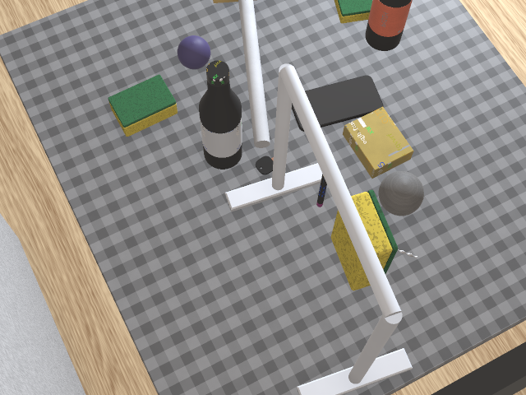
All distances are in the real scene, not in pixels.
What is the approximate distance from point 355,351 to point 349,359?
14 millimetres

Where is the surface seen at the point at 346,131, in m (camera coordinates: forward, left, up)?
(1.231, -0.129, 0.103)

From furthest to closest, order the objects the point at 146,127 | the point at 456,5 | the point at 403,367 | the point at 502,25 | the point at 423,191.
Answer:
the point at 502,25 > the point at 456,5 > the point at 146,127 > the point at 423,191 > the point at 403,367

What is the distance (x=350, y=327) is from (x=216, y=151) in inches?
12.65

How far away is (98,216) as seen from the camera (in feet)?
3.906

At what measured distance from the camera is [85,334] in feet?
6.182

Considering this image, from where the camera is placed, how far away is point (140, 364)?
1.858 meters

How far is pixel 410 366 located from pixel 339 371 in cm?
9.8

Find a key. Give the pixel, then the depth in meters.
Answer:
(265, 164), 1.227 meters

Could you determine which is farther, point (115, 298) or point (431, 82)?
point (431, 82)

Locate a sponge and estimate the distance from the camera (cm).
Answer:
(375, 234), 84.6 cm

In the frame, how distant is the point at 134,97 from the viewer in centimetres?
123.4

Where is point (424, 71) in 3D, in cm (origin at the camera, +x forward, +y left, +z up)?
(130.5, -26.6, 20.7)

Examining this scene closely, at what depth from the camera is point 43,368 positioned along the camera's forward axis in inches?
53.72

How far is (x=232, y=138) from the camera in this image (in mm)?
1145

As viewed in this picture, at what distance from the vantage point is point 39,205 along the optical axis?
2.018 meters

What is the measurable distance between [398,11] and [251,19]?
9.62 inches

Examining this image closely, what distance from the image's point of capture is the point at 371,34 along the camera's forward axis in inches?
51.11

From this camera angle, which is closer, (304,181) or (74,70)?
(304,181)
